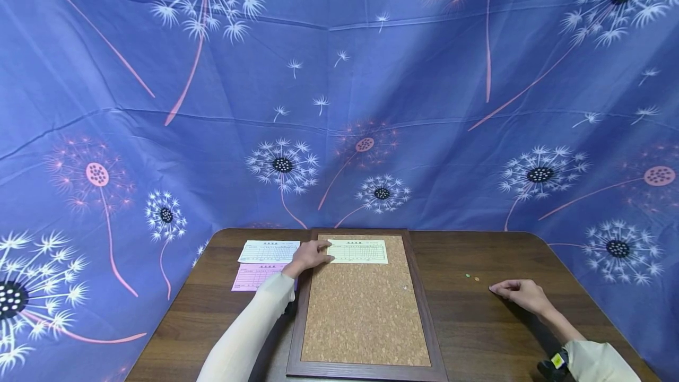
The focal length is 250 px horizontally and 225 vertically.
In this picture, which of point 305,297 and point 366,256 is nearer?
point 305,297

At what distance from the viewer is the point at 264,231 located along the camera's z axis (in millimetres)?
804

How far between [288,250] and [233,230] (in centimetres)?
21.9

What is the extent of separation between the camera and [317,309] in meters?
0.570

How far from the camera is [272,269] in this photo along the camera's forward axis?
2.231 ft

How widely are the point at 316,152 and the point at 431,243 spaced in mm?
467

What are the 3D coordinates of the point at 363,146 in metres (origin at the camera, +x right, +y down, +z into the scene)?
(0.066, -0.110, 0.541)

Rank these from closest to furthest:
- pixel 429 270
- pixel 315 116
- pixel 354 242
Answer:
pixel 315 116 < pixel 429 270 < pixel 354 242

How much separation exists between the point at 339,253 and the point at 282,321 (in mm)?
231

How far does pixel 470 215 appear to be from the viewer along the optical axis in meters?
0.727

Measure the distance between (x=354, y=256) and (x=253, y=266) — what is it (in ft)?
0.928

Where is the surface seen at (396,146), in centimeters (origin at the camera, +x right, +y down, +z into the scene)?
(14.4, -11.4, 55.9)

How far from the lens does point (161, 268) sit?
563mm

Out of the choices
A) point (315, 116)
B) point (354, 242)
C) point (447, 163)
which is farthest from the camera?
point (354, 242)

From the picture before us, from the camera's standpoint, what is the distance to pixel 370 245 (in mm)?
719

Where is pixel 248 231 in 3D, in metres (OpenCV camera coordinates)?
(-0.281, 0.145, 0.813)

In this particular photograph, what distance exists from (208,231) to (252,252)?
0.542 ft

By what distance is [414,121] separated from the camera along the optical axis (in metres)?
0.506

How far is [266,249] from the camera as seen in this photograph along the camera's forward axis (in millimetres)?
737

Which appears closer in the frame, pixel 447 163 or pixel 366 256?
pixel 447 163

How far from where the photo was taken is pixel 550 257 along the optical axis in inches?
27.00

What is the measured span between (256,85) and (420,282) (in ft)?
2.000

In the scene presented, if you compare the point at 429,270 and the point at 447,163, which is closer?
the point at 447,163
